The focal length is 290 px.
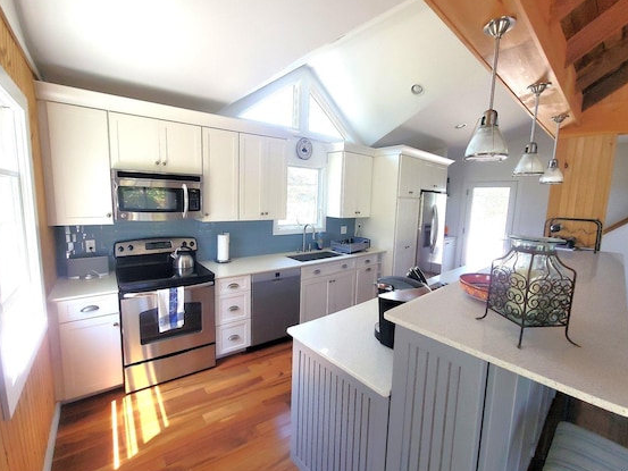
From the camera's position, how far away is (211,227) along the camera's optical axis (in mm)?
3014

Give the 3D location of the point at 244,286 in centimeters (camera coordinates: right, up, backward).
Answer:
(-66, -48, -272)

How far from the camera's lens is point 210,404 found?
7.17 ft

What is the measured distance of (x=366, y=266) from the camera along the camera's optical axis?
387 centimetres

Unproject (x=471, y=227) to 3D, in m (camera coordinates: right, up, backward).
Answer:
(3.14, 0.16, -6.01)

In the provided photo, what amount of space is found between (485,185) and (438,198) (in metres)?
1.77

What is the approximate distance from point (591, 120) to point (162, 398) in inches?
201

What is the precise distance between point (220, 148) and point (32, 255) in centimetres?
160

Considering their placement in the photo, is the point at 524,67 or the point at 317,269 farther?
the point at 317,269

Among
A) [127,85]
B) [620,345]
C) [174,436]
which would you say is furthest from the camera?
[127,85]

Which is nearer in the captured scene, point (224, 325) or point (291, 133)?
point (224, 325)

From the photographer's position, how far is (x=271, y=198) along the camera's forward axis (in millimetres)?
3133

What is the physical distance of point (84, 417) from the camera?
1.99m

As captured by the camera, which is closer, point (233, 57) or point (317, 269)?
point (233, 57)

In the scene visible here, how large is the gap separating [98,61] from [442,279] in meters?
2.99

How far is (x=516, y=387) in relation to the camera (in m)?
0.87

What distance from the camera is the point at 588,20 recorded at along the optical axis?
1877 mm

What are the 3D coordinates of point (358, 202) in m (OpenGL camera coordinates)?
(0.59, 0.45, -4.02)

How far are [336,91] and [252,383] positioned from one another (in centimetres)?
348

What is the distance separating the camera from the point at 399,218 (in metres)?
4.00

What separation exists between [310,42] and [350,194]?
199cm

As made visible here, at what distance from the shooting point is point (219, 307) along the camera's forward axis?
103 inches

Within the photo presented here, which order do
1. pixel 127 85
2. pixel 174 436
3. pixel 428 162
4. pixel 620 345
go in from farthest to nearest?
pixel 428 162, pixel 127 85, pixel 174 436, pixel 620 345
